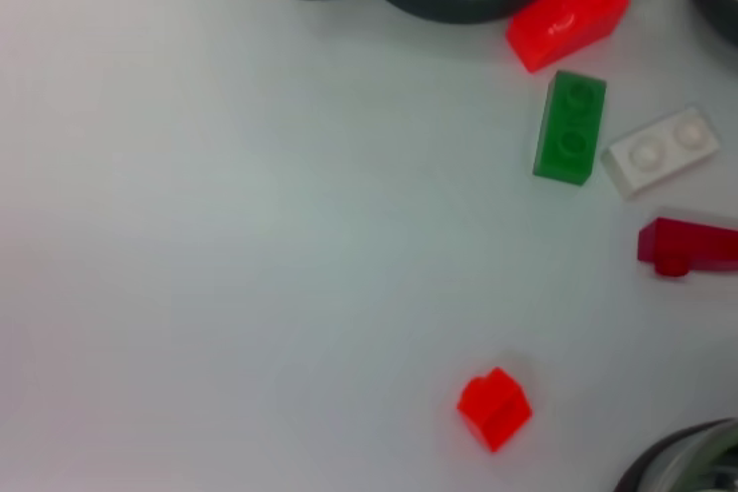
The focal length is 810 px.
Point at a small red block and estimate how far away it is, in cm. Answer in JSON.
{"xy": [494, 407], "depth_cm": 21.8}
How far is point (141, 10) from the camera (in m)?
0.25
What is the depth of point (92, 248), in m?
0.23
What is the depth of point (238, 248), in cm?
23.3
